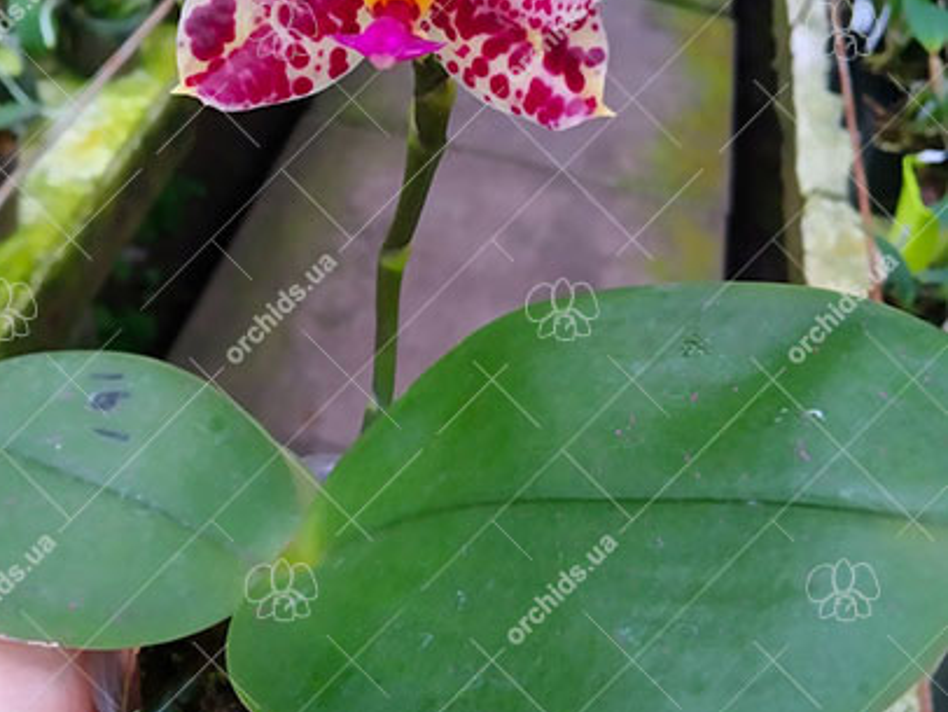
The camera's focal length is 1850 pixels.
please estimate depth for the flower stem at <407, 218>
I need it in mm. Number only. 331
